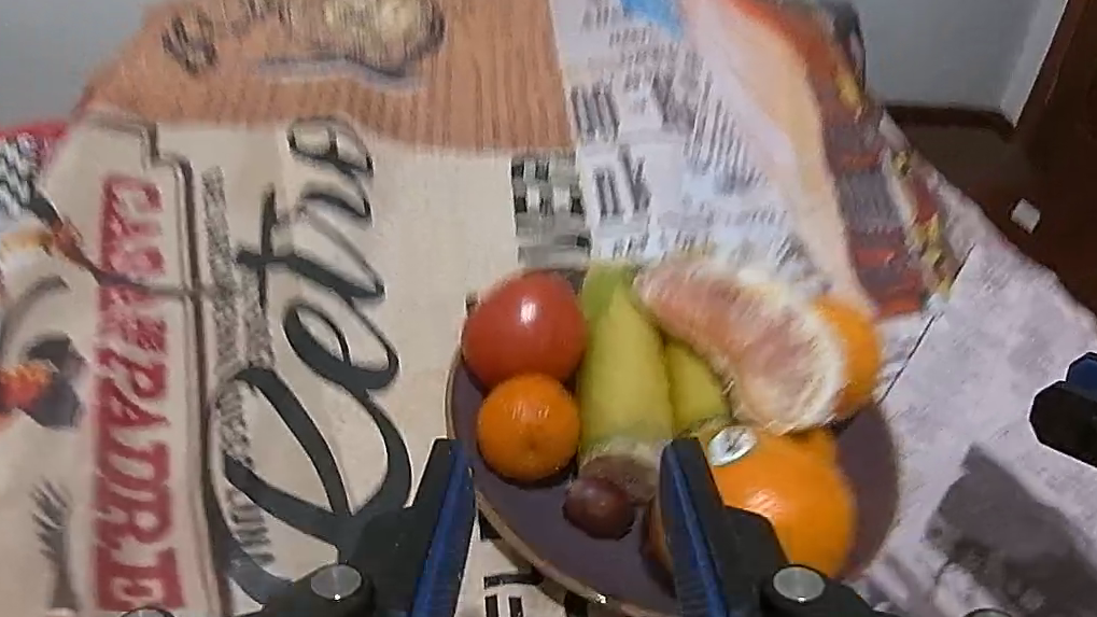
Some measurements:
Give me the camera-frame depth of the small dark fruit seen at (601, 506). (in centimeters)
21.7 cm.
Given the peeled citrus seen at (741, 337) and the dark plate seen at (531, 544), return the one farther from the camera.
The peeled citrus.
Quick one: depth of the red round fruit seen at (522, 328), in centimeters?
24.4 cm.
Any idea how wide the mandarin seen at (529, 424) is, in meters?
0.036 m.
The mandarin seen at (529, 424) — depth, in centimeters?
22.2 cm.
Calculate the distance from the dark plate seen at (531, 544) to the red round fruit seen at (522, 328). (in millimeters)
79 mm.
